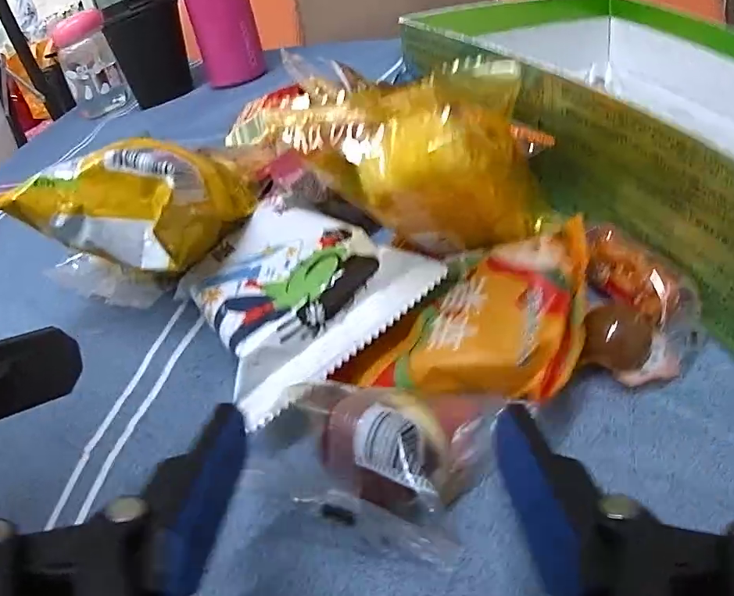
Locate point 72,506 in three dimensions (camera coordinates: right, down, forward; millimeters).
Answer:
(-110, 78, 142)

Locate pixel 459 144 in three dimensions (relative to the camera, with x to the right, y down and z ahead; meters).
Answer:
(0.024, -0.040, 0.119)

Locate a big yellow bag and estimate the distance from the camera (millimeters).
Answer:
(133, 198), 160 millimeters

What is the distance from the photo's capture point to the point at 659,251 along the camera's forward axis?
0.16 meters

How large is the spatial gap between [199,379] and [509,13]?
30.9 cm

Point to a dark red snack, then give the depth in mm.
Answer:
(391, 448), 117 mm

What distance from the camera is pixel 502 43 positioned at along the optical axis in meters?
0.30

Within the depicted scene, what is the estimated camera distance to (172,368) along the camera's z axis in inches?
7.24

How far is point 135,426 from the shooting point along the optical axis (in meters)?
0.17

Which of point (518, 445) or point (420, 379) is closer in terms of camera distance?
point (518, 445)

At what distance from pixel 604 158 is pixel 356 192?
0.10m

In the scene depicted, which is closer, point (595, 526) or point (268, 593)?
point (595, 526)

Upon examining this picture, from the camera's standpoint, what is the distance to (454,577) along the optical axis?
4.42 inches

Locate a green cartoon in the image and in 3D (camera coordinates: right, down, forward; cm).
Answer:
(313, 284), at (-1.7, -0.4, 15.1)

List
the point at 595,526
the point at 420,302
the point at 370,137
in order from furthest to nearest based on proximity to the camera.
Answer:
the point at 420,302 > the point at 370,137 > the point at 595,526

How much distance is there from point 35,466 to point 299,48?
0.51 meters

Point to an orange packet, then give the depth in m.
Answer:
[500, 323], 0.141 m

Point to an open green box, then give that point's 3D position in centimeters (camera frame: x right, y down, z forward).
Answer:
[703,190], at (11.1, -3.5, 12.7)

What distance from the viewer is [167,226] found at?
0.16 meters

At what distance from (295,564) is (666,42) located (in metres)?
0.41

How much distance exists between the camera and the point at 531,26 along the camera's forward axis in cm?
30.2

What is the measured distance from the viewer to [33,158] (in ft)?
1.44
